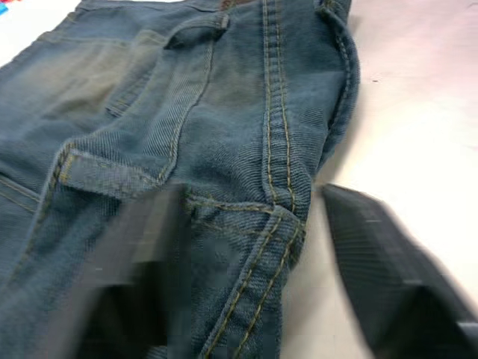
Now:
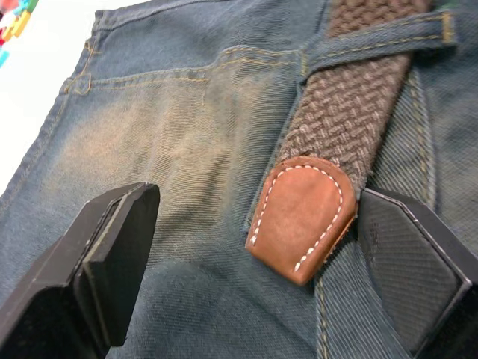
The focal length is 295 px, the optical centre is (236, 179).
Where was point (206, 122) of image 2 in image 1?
[119, 68]
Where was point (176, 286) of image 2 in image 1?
[61, 127]
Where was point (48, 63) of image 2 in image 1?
[35, 21]
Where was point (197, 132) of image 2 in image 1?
[109, 70]
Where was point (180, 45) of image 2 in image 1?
[125, 27]
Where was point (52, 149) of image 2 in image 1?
[17, 72]
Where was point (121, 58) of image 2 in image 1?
[87, 28]
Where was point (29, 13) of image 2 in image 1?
out of view
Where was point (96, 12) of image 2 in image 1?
out of view
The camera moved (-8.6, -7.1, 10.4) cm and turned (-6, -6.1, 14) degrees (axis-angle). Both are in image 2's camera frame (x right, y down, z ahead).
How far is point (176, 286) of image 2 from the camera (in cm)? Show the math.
Same point in image 1: (61, 127)
Lens distortion: small
Without the rotation = (61, 127) rotated by (6, 6.1, -14) degrees = (88, 138)
Parallax in y = 138 - 286 = -148 px
Pixels from centre = 138 - 179 = -41 px
Depth = (focal length * move down - pixels from centre * move ahead) / parallax = (295 * (-7.1) - (-41) * 10.4) / (-148) = (-2094.5 - (-426.4)) / (-148) = -1668.1 / (-148) = 11.3 cm
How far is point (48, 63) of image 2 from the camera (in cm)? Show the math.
Same point in image 1: (35, 21)
Lens distortion: small
Without the rotation = (35, 21) rotated by (6, 6.1, -14) degrees = (35, 42)
Parallax in y = 42 - 63 = -21 px
Pixels from centre = 42 - 179 = -137 px
Depth = (focal length * move down - pixels from centre * move ahead) / parallax = (295 * (-7.1) - (-137) * 10.4) / (-21) = (-2094.5 - (-1424.8)) / (-21) = -669.7 / (-21) = 31.9 cm
